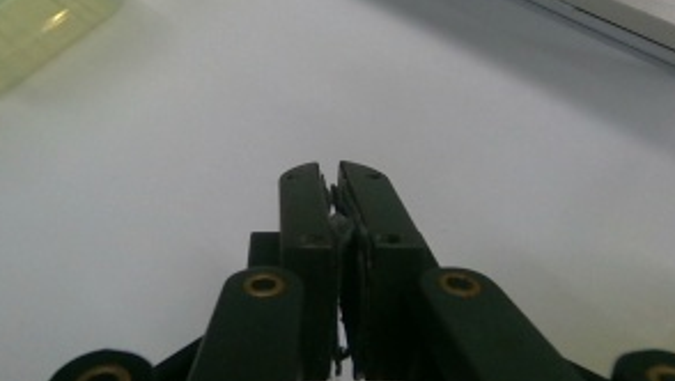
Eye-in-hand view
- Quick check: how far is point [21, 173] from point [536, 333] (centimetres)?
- 18.7cm.
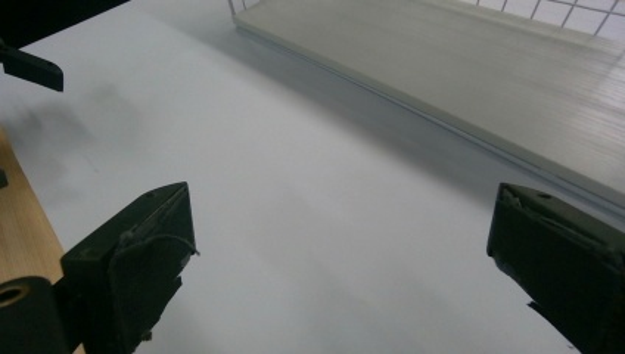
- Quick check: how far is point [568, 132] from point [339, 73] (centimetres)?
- 17.4cm.
